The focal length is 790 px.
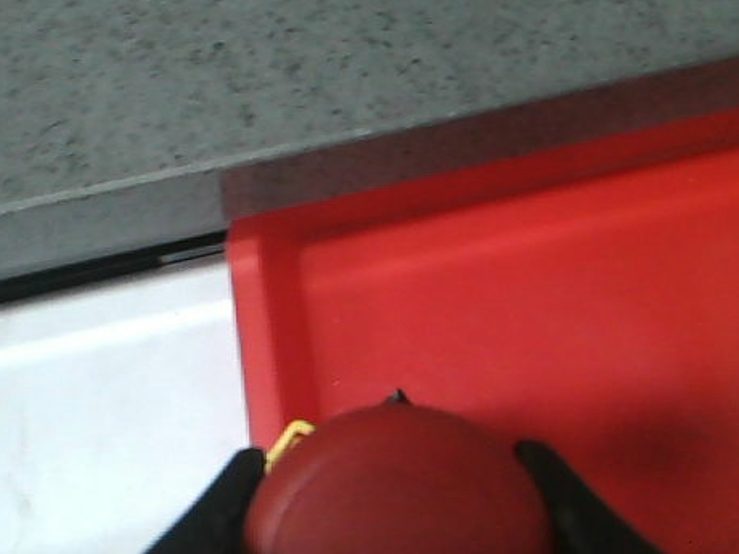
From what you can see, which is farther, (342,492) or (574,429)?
(574,429)

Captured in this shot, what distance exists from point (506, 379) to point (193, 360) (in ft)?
0.429

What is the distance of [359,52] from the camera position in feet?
0.863

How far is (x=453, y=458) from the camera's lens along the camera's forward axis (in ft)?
0.291

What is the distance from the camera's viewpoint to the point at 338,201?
30.4 cm

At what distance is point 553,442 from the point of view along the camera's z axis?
302mm

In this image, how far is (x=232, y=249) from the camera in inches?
12.43

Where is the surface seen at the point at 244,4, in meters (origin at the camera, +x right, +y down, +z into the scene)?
(-0.042, -0.093, 0.275)

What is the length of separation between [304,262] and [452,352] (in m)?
0.075

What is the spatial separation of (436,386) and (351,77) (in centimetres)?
12.6

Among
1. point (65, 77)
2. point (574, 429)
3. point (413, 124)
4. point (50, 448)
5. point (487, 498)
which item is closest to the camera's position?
point (487, 498)

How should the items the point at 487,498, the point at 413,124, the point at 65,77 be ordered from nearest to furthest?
1. the point at 487,498
2. the point at 413,124
3. the point at 65,77

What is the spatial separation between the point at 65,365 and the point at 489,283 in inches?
7.20

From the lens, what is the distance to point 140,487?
31.9 cm

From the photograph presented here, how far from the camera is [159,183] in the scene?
258mm

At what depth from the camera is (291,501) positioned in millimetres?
87

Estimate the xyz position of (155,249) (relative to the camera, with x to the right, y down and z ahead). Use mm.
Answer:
(-94, -12, 349)

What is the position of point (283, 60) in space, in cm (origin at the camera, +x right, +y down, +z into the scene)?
(-2.8, -7.2, 26.5)

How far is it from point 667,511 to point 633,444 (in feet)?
0.086

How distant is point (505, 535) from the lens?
84 mm

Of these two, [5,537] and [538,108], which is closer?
[538,108]

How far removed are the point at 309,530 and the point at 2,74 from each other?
244mm

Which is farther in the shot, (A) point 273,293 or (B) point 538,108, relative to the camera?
(A) point 273,293
